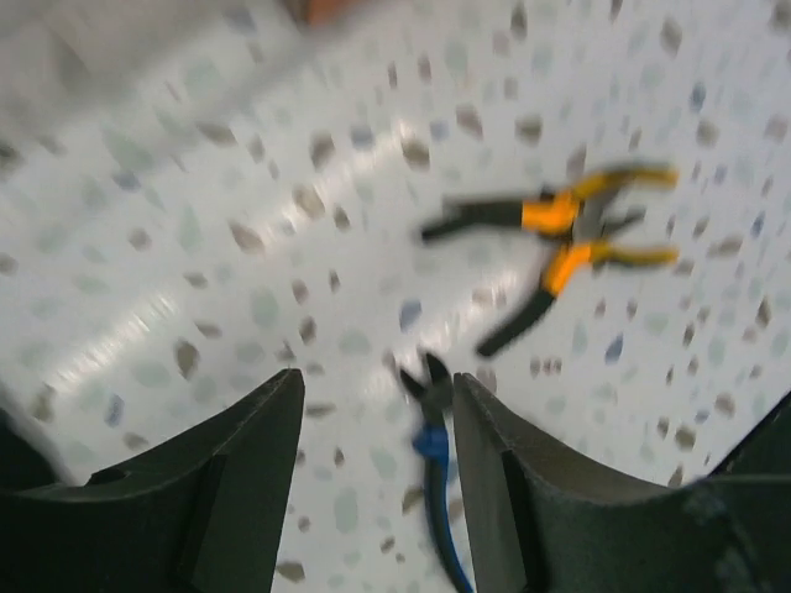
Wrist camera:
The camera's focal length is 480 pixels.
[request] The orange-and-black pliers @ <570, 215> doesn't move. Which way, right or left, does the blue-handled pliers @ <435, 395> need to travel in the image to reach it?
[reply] Right
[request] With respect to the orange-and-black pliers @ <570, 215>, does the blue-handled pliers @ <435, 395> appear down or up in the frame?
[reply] Down
